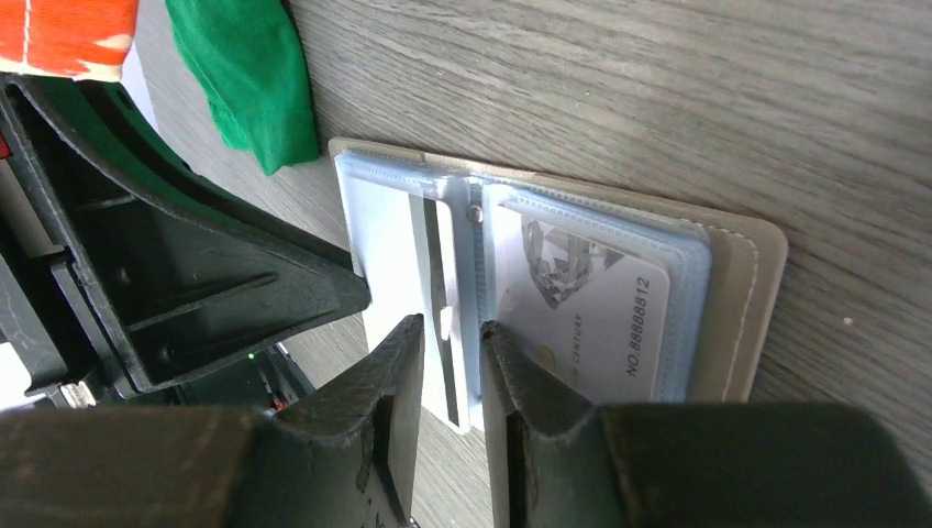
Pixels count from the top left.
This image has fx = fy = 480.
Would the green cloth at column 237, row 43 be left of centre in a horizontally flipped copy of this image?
no
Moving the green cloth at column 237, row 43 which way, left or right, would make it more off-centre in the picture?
left
